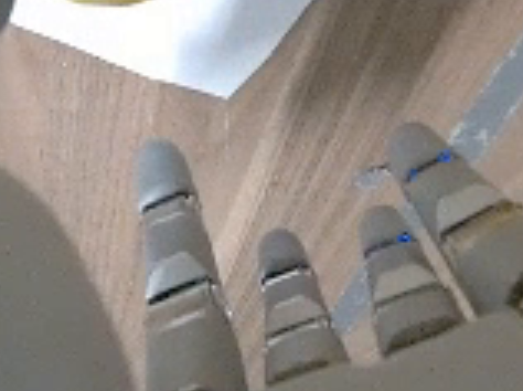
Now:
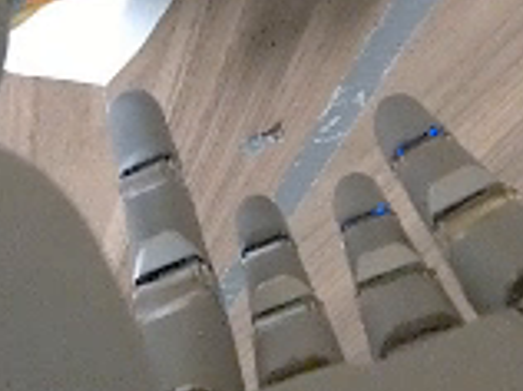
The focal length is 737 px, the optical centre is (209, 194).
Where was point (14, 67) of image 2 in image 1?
[144, 70]
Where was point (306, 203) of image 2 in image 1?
hidden
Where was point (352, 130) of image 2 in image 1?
hidden
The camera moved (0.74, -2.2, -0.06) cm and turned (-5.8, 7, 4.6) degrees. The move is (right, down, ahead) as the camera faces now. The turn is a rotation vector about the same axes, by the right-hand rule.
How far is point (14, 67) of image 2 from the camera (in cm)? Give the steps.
Same point in image 1: (144, 70)
Lens distortion: small, but non-square pixels can throw off triangulation
Estimated depth: about 23.6 cm
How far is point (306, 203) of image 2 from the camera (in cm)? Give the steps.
Same point in image 1: hidden, so can't triangulate
Estimated depth: about 36.2 cm
